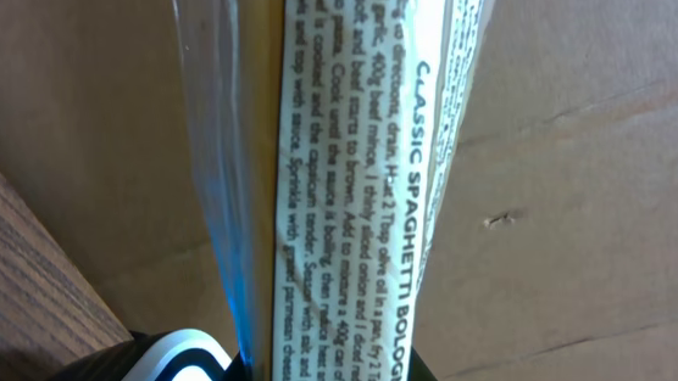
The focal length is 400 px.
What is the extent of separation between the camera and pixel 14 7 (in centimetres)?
18.2

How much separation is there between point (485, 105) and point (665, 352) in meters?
0.184

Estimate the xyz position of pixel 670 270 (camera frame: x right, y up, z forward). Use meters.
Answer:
(0.173, -0.042, 0.207)

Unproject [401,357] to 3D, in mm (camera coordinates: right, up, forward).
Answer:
(10, -27, 63)

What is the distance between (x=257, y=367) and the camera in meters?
0.064

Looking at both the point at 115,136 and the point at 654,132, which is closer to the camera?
the point at 654,132

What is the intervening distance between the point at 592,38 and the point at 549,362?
18.2 centimetres

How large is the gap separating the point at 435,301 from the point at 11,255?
21.8cm

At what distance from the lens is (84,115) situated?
0.653 ft

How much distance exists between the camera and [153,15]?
0.180 m

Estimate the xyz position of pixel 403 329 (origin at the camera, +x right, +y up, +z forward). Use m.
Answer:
(0.010, -0.022, 0.063)

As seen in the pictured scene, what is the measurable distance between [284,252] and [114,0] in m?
0.179

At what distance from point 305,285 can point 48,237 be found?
20.5 centimetres

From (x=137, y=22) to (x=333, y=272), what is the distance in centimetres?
17.7

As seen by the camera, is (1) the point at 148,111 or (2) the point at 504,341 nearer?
(1) the point at 148,111

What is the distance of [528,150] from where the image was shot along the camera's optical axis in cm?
18.9

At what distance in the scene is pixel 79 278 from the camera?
21.2 centimetres

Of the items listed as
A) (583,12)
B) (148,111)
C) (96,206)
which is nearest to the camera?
(583,12)

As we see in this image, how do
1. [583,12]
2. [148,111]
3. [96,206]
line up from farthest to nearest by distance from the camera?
[96,206]
[148,111]
[583,12]

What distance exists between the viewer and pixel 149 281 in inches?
9.20

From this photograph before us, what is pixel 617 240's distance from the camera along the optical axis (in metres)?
0.203

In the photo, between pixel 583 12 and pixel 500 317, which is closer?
pixel 583 12

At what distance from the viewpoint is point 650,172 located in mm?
188
